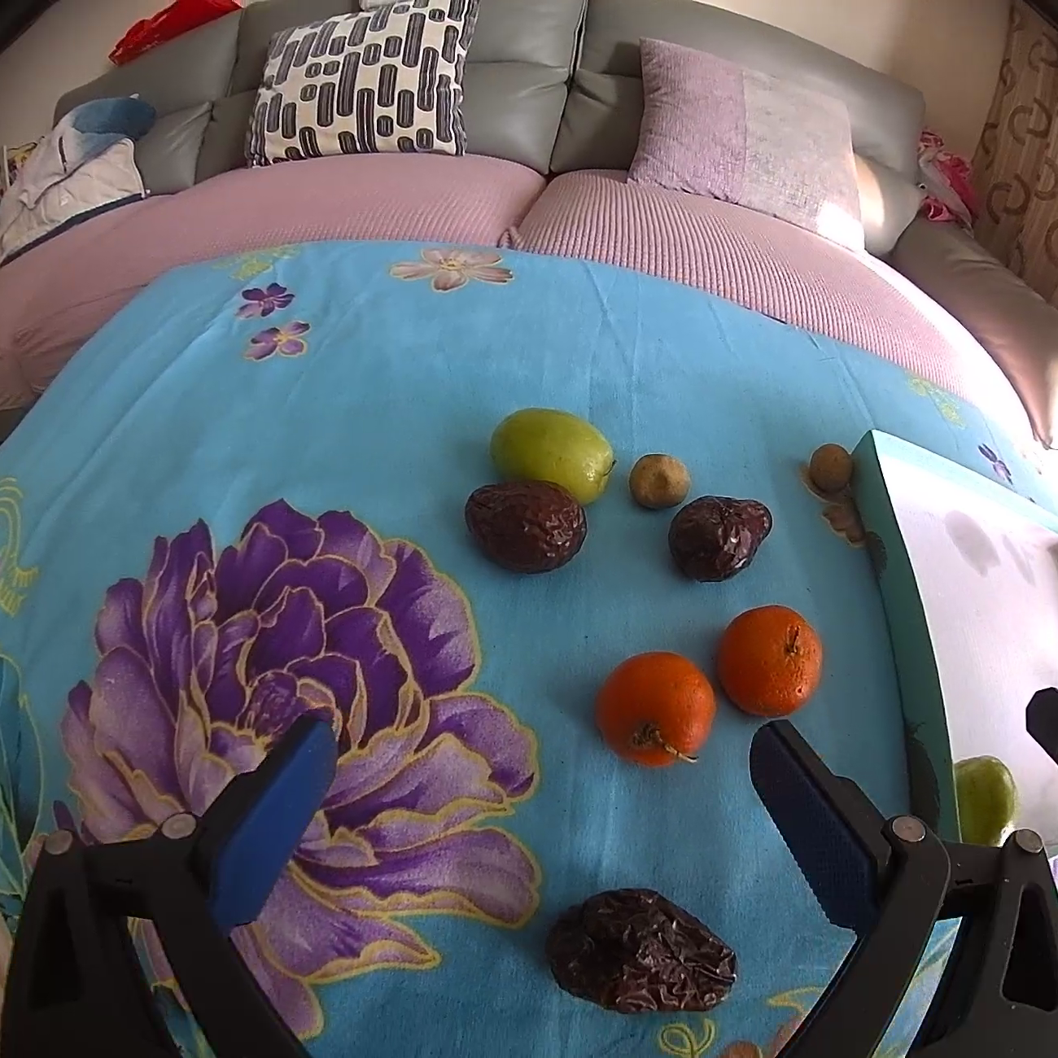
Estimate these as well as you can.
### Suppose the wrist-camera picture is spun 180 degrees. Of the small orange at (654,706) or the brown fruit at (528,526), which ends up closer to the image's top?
the small orange

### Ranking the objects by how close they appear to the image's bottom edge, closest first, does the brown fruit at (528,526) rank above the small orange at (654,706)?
no

